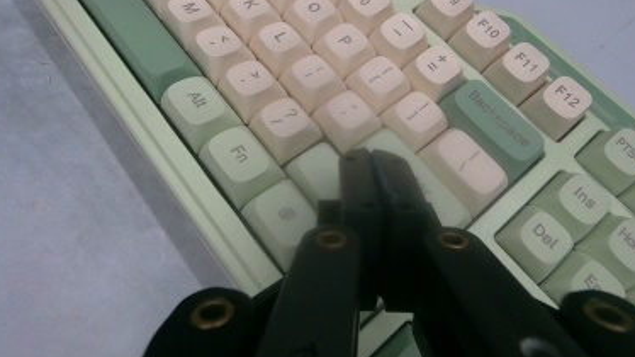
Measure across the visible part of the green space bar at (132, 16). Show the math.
Actual size ≈ 1.7 cm
Endpoints: (107, 36), (147, 6)
Apparent size = √((147 - 107)² + (36 - 6)²) = 50 px
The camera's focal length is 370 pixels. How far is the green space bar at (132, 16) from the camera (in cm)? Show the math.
Depth = focal length × actual size / apparent size = 370 × 1.7 / 50 = 12.6 cm
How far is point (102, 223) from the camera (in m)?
0.12
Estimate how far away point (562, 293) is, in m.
0.11
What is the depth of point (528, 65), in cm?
13.3
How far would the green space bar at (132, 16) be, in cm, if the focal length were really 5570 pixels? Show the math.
Depth = focal length × actual size / apparent size = 5570 × 1.7 / 50 = 189.4 cm
